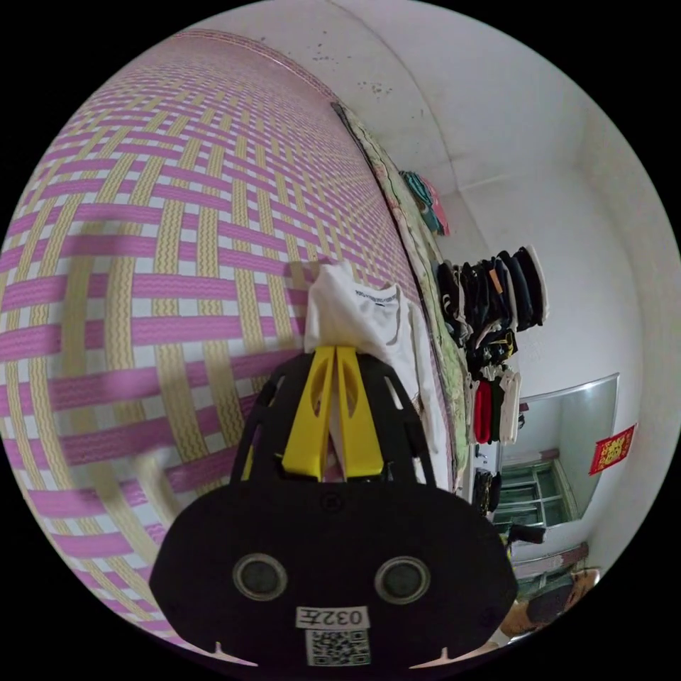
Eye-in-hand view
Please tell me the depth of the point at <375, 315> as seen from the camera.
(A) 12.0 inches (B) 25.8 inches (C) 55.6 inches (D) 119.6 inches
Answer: (A) 12.0 inches
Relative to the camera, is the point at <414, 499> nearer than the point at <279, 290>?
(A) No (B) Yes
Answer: (B) Yes
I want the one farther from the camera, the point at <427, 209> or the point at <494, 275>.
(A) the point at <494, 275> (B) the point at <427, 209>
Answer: (B) the point at <427, 209>
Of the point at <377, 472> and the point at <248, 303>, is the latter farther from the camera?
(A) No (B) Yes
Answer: (B) Yes
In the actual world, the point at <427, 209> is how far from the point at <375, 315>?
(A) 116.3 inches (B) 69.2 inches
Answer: (B) 69.2 inches
